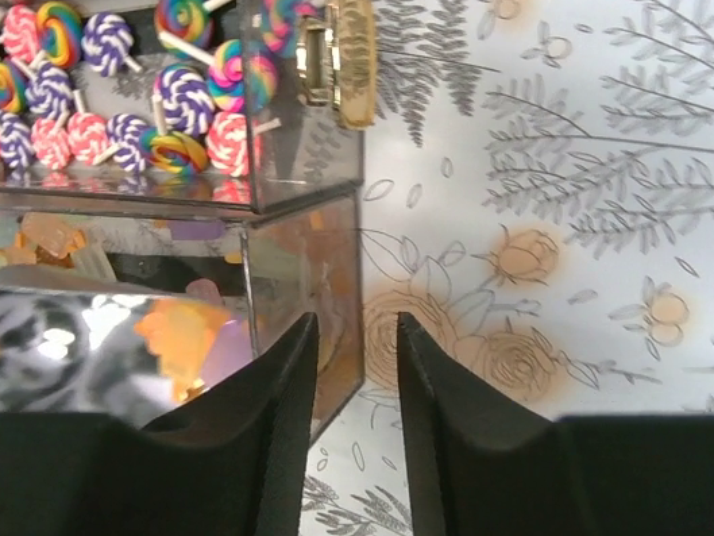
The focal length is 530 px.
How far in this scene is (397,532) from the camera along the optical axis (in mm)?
223

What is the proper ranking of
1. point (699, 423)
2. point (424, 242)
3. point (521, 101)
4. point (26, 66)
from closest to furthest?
1. point (699, 423)
2. point (521, 101)
3. point (424, 242)
4. point (26, 66)

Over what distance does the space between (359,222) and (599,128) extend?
0.086 m

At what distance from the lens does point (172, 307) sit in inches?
6.82

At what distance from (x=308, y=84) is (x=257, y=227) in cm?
4.3

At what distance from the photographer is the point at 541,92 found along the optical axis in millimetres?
160

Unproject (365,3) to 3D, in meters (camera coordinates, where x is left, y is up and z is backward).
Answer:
(-0.002, 0.073, -0.144)

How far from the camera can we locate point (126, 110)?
9.03 inches

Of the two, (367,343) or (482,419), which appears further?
(367,343)

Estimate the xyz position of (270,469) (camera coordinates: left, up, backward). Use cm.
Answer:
(1.2, -2.7, -7.2)

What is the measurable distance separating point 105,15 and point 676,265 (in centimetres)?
23.1

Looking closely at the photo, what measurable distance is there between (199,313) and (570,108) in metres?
0.133

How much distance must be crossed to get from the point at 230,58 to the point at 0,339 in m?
0.124

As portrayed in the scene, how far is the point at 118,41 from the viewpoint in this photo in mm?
214

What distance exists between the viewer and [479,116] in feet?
0.554

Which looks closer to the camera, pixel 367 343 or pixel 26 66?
pixel 367 343

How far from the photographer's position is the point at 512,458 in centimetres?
4.3

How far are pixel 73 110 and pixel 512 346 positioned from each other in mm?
216

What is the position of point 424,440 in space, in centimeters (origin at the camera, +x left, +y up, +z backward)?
(-1.0, -2.6, -8.0)

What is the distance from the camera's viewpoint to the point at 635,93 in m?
0.149

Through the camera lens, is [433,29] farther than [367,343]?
No

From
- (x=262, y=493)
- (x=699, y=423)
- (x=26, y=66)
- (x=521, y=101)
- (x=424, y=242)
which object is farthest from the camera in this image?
(x=26, y=66)

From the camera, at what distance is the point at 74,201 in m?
0.169
